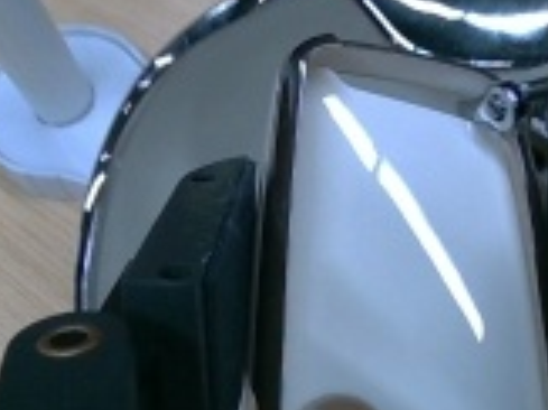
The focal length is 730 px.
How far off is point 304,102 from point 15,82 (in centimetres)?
14.2

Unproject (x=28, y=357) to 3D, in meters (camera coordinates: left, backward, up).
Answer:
(0.022, -0.070, -0.014)

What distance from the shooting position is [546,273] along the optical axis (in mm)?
98

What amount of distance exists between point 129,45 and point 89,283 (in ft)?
0.463

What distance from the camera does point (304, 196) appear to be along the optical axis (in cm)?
10.7

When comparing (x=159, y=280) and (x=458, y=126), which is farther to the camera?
(x=458, y=126)

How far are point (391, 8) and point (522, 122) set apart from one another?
1.02 inches

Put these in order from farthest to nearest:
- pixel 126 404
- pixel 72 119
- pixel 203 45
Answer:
pixel 72 119
pixel 203 45
pixel 126 404

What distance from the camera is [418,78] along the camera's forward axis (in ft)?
0.358

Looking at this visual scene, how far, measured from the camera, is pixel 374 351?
9.6 centimetres

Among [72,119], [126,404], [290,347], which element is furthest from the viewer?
[72,119]

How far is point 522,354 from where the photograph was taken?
0.309 feet

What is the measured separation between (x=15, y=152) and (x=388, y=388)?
0.179 m

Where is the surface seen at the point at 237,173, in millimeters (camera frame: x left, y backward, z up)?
(5, -104, 5)

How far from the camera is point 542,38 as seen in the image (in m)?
0.100

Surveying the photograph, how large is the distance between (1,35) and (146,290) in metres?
0.152

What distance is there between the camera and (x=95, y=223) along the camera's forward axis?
139 millimetres

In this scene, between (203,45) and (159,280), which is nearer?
(159,280)

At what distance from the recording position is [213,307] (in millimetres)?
79

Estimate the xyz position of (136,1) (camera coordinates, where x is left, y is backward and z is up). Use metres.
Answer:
(0.051, -0.278, 0.076)

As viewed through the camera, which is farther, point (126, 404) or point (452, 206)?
point (452, 206)

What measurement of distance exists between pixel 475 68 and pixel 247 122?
0.048m

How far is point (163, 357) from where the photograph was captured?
77mm
